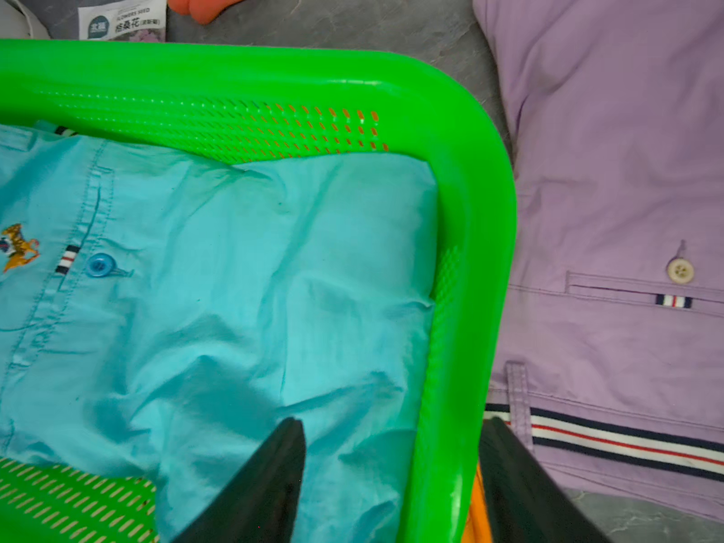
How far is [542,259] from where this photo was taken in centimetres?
18.9

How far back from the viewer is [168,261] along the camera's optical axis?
0.21 m

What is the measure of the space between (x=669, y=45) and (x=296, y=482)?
30.0 cm

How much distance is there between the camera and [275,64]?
0.15m

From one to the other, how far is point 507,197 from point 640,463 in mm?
179

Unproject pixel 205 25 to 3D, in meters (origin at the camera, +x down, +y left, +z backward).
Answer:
(-0.224, 0.151, -0.307)

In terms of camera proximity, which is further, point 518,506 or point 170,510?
point 170,510

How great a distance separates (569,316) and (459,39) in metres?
0.22

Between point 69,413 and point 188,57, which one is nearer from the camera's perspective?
point 188,57

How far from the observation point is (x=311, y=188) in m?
0.19

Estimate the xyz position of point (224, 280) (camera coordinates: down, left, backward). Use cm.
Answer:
(0.5, 8.6, -20.2)

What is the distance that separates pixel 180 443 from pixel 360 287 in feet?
0.43

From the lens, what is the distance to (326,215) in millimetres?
176

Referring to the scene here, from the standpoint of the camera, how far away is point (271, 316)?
19.0 centimetres

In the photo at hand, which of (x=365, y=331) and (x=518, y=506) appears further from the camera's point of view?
(x=365, y=331)

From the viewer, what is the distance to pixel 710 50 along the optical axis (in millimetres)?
169

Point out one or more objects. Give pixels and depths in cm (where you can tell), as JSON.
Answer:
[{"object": "pale button", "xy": [679, 270], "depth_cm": 17.0}, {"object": "seed packet", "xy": [123, 24], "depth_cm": 32.7}, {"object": "embroidered emblem", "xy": [11, 247]}, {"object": "lilac pants", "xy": [656, 187], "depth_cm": 17.8}]

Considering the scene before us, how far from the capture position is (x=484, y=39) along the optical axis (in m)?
0.23
